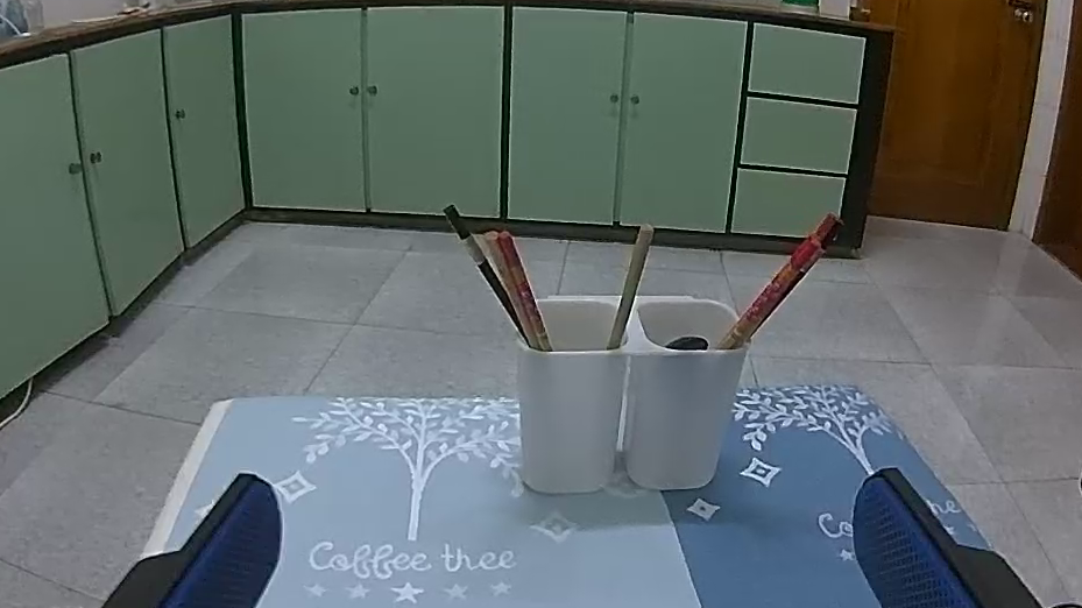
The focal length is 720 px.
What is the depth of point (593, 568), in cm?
42.3
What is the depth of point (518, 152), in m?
2.24
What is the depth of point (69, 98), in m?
1.33
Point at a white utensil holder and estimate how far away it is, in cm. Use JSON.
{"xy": [568, 391], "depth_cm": 44.5}
